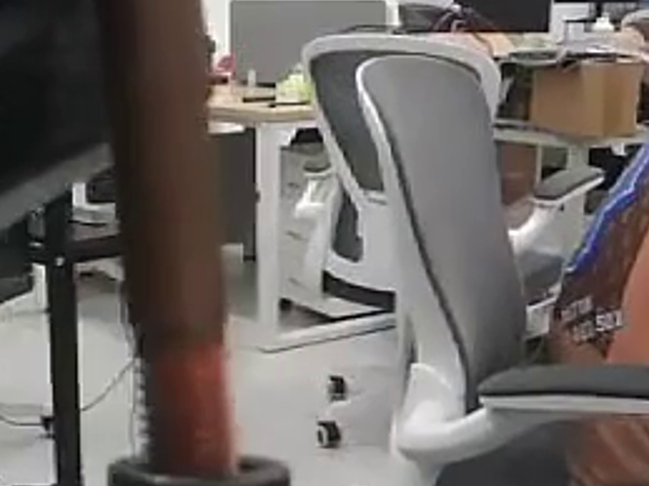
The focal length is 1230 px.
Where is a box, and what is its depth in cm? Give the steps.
Position in the image: (587, 98)
Edges: (532, 98), (637, 98)
Size in the image = 637 - 532 = 105 px
Actual size: about 27.4 cm
Depth = focal length * actual size / size in the image = 1230 * 27.4 / 105 = 321.0 cm
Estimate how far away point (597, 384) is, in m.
1.33
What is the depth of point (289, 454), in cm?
285.3
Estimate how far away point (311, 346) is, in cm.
368.2
